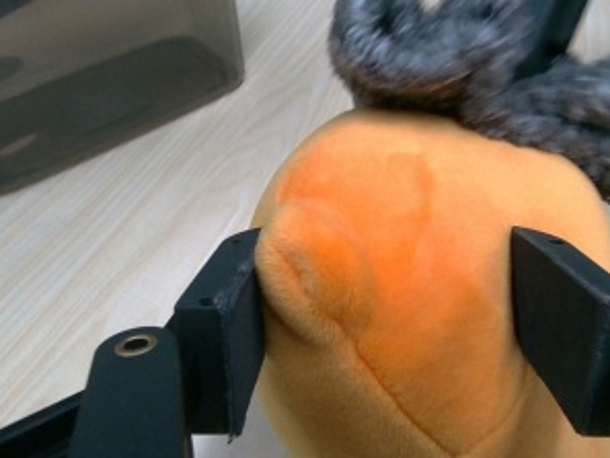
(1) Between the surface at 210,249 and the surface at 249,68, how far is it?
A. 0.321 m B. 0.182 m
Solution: B
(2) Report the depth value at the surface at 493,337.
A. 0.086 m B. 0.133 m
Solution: A
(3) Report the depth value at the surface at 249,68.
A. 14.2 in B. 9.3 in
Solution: A
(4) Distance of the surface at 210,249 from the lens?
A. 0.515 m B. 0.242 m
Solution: B
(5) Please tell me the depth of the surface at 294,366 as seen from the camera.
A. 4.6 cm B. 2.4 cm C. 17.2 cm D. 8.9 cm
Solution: D
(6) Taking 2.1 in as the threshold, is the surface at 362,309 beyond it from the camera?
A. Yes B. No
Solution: A
